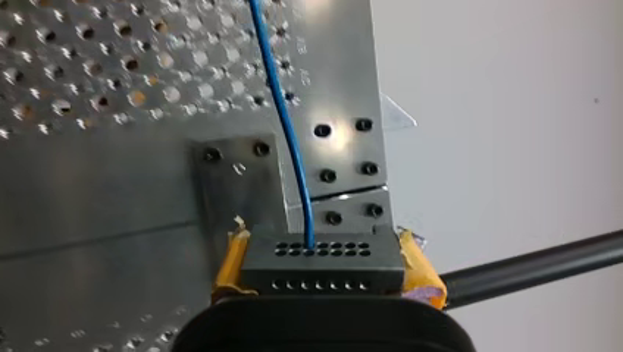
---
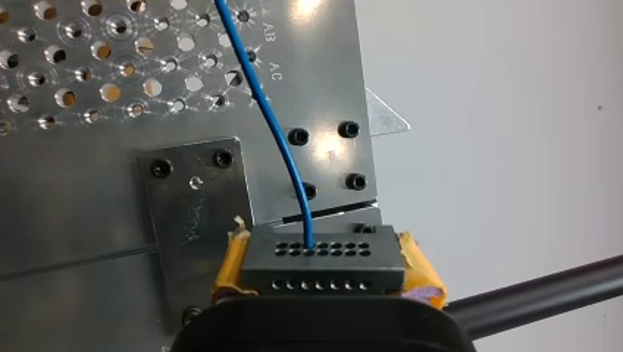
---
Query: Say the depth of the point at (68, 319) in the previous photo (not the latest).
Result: 10.5 inches
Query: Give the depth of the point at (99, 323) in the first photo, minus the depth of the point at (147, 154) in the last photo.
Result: 2.0 inches
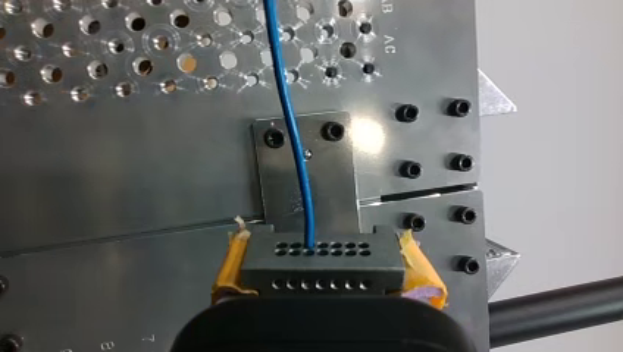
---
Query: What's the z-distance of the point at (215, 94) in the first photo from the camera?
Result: 10.6 inches
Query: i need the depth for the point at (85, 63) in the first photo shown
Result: 9.9 inches
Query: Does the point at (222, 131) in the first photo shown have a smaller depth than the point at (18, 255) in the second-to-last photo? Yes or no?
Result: No
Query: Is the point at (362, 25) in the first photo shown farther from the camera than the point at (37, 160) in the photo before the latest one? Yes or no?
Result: Yes
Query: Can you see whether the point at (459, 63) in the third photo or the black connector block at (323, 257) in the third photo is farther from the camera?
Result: The point at (459, 63) in the third photo
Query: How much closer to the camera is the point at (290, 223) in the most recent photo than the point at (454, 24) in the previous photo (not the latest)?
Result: 2.6 inches
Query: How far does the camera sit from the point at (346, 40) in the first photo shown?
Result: 11.3 inches
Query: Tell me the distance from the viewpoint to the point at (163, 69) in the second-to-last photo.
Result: 8.7 inches
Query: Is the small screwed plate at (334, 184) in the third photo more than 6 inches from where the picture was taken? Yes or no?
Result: Yes
